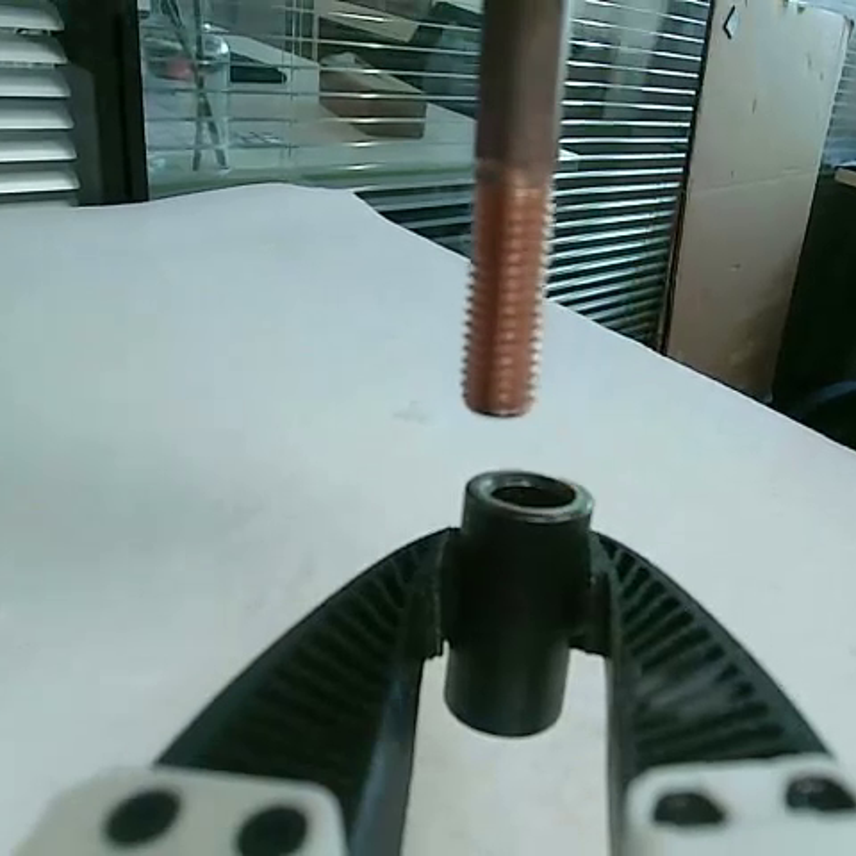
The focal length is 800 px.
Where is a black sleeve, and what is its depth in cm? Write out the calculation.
Location: (519, 589)
Endpoints: (504, 735), (528, 472)
Apparent size = sqrt((528 - 504)^2 + (735 - 472)^2) = 264 px
Real size: about 4.3 cm
Distance = focal length * real size / apparent size = 800 * 4.3 / 264 = 13.0 cm
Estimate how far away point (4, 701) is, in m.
0.244
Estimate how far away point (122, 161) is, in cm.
73.2
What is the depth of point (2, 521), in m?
0.306
